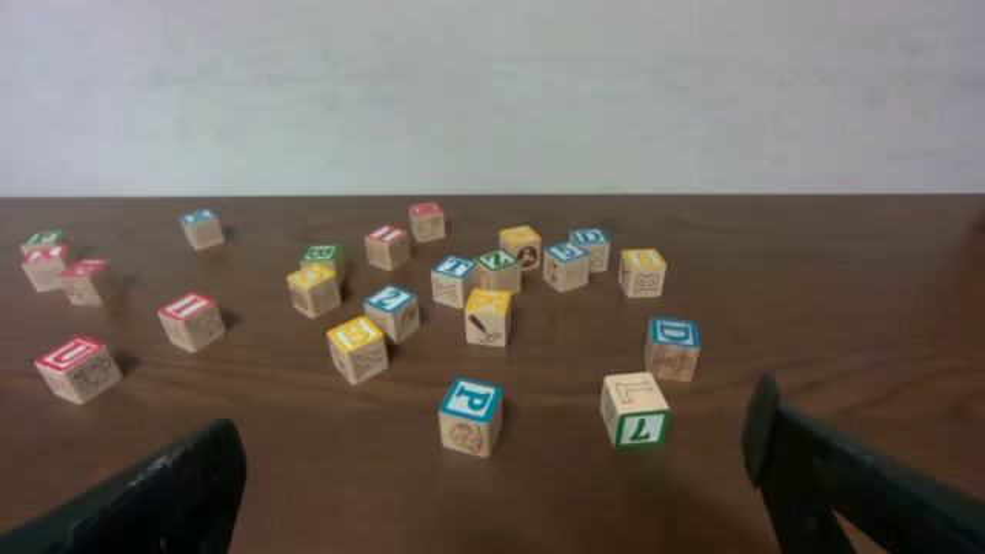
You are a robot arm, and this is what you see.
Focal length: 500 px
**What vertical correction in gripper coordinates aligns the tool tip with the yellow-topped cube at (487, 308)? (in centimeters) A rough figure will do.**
10 cm down.

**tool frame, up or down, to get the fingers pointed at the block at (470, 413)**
Down.

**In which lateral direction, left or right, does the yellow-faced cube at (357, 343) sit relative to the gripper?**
Left.

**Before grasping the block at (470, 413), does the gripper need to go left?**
Yes.

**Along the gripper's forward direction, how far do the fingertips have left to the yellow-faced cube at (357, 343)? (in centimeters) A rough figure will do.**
21 cm.

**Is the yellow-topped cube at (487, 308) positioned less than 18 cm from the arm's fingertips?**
No.

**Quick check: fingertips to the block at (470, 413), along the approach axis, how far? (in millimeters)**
152 mm.

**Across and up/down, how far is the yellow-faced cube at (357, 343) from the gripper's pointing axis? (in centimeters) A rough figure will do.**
9 cm left / 11 cm down.

